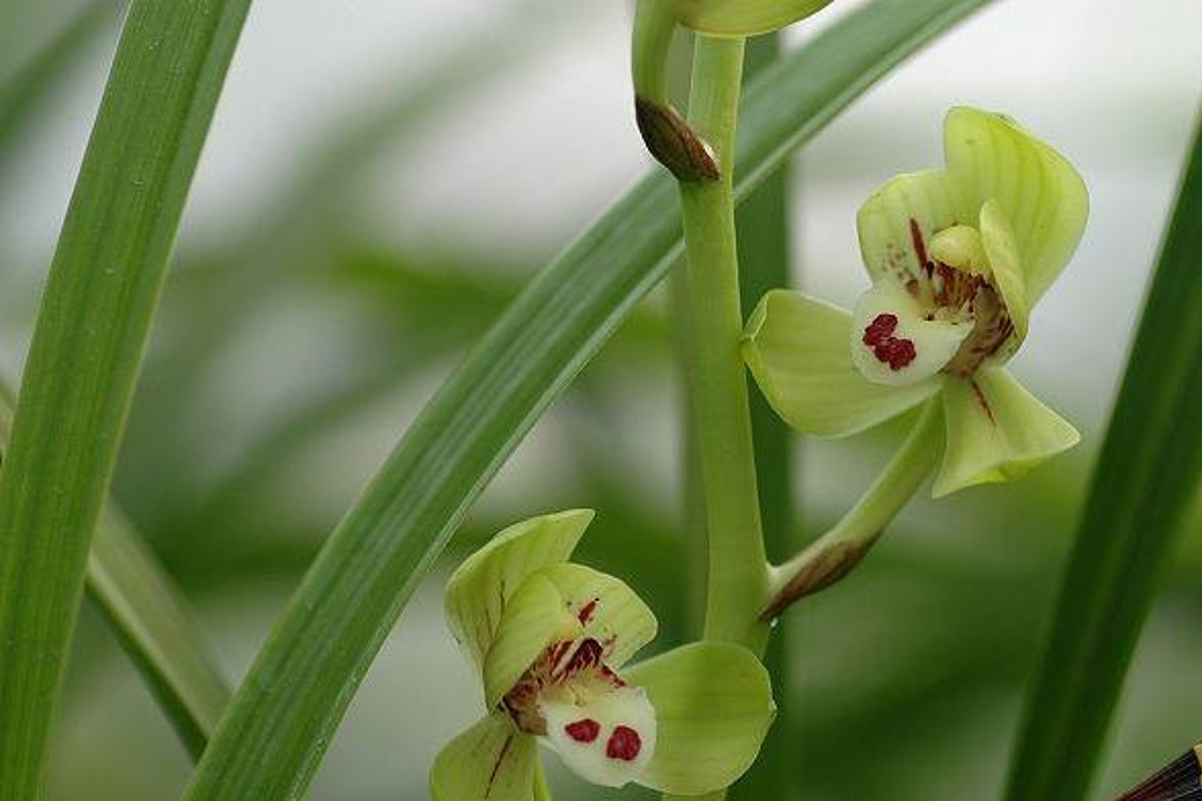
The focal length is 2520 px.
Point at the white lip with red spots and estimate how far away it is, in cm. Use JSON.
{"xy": [585, 712], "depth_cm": 24.0}
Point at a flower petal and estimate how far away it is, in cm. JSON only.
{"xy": [818, 368], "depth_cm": 25.3}
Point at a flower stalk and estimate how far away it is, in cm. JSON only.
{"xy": [861, 517], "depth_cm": 25.2}
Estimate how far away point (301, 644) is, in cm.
24.0
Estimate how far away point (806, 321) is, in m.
0.251
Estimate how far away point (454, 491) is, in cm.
24.2
